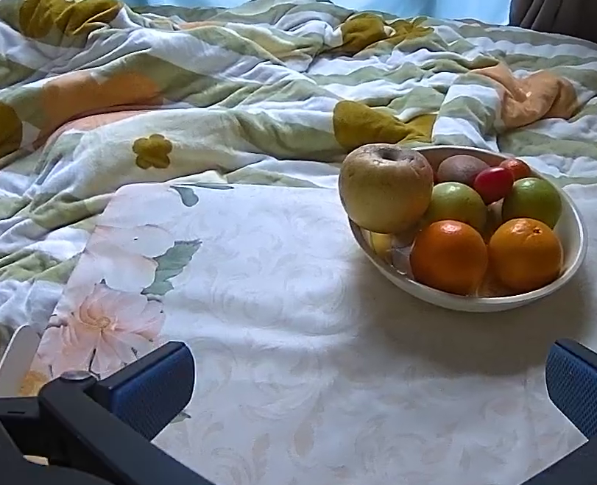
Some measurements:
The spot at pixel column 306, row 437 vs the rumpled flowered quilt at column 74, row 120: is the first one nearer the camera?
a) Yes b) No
a
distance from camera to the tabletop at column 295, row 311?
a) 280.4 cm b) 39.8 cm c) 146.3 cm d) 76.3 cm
b
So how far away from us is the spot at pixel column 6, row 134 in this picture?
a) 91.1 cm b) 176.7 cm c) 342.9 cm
a
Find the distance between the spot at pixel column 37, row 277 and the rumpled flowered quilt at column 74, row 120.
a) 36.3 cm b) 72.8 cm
a
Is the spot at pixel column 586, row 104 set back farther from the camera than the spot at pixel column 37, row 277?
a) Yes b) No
a
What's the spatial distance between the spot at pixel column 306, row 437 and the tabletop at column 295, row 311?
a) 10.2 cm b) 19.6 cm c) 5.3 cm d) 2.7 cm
a
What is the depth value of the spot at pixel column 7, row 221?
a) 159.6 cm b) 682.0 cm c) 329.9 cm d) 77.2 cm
d
